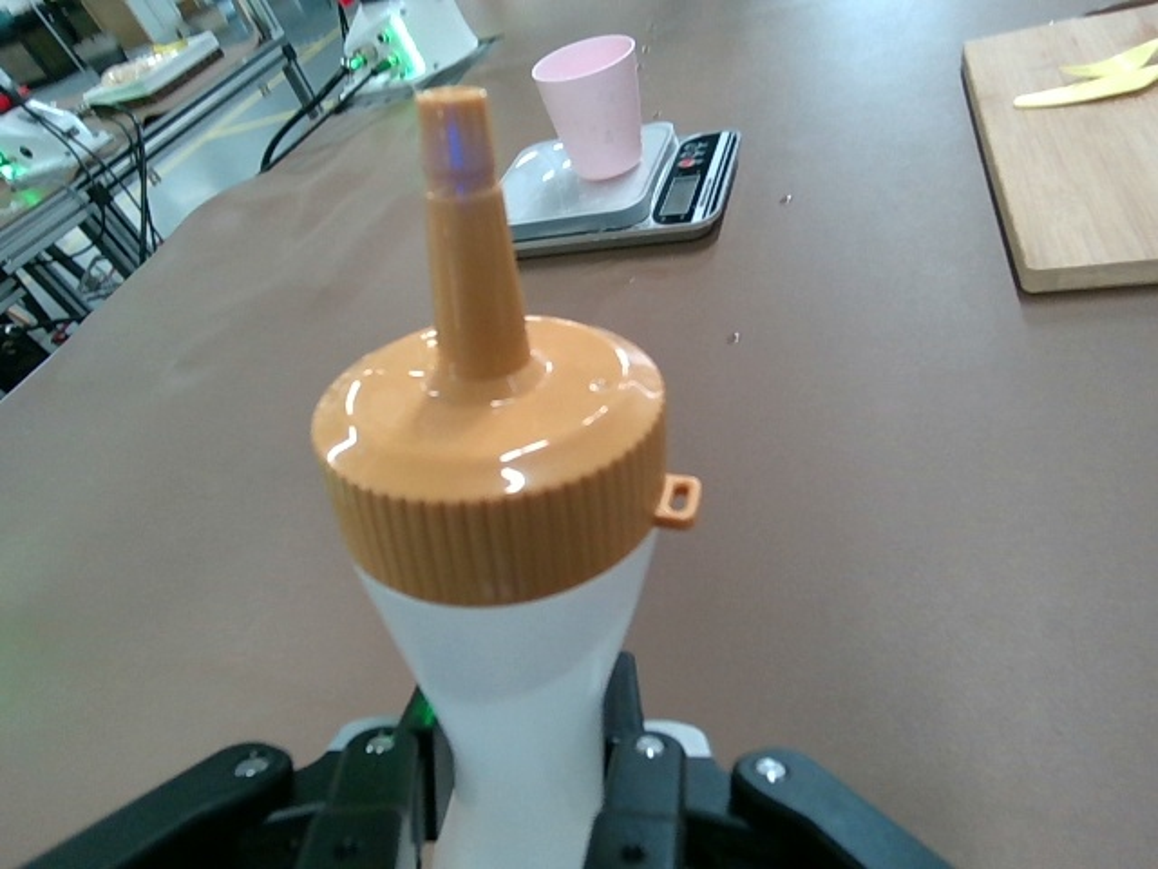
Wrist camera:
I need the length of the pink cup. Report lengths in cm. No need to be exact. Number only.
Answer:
10
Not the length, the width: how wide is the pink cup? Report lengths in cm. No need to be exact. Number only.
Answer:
7
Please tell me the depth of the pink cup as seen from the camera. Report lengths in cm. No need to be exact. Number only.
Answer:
48
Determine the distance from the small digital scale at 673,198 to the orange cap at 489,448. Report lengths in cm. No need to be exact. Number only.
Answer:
49
